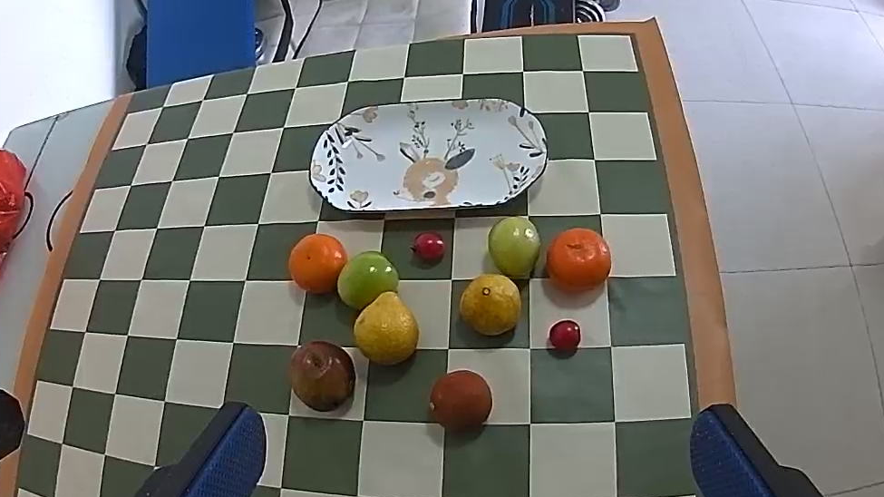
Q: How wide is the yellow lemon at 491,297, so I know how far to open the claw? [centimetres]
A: 5.8 centimetres
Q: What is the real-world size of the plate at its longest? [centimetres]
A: 28.2 centimetres
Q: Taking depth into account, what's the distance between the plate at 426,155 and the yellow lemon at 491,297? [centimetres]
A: 21.8 centimetres
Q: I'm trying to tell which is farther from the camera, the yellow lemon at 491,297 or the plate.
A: the plate
